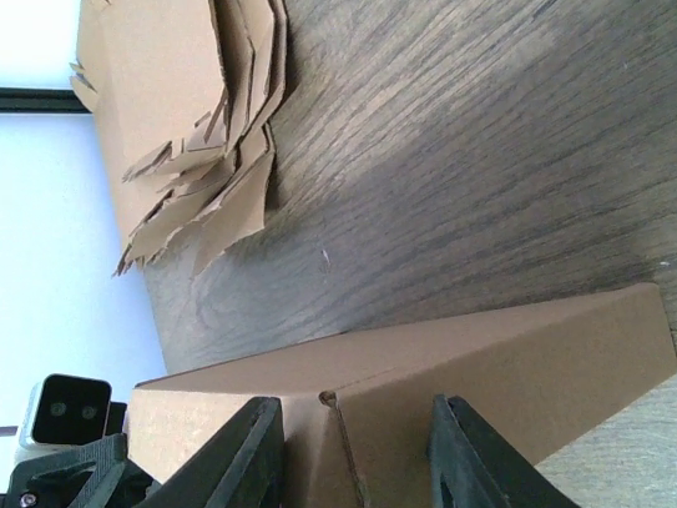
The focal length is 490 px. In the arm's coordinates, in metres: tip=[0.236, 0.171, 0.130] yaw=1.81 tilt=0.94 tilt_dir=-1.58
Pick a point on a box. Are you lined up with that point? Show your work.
Box: pixel (549, 368)
Where the gripper would land if lowered straight down: (357, 425)
Error right in the image ≈ 0.007 m
Error up in the image ≈ -0.003 m
Image right, in the arm's axes = (cos(yaw), sin(yaw)) = (cos(1.81), sin(1.81)) = (-0.237, 0.972)
Image up, in the arm's axes = (-sin(yaw), cos(yaw)) = (-0.972, -0.237)
Move = error right × image right + error up × image up = 0.007 × (-0.237, 0.972) + (-0.003) × (-0.972, -0.237) = (0.001, 0.008) m
Goal = tip + move = (0.236, 0.171) + (0.001, 0.008) = (0.237, 0.179) m
Length of the move = √(0.001² + 0.008²) = 0.008 m
Lined up (within 0.02 m)? 0.008 < 0.02, so yes
